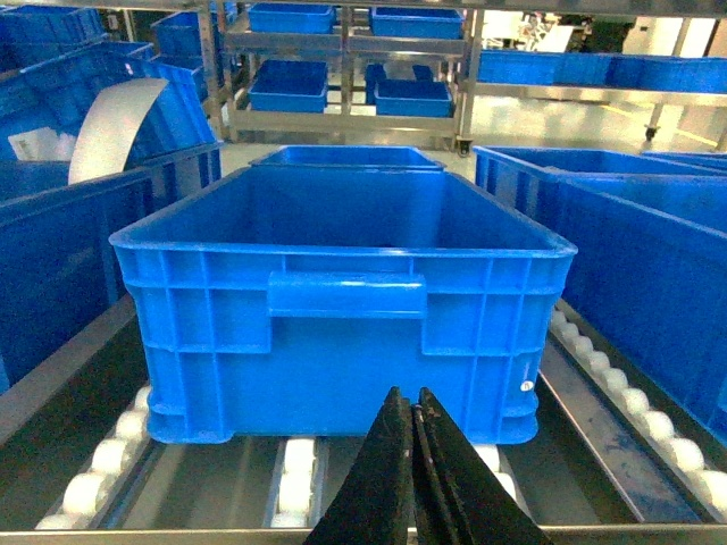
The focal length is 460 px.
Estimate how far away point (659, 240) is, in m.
0.45
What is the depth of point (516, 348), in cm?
33.4
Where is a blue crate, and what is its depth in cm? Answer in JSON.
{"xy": [359, 283], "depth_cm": 29.4}
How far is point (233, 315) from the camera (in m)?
0.31
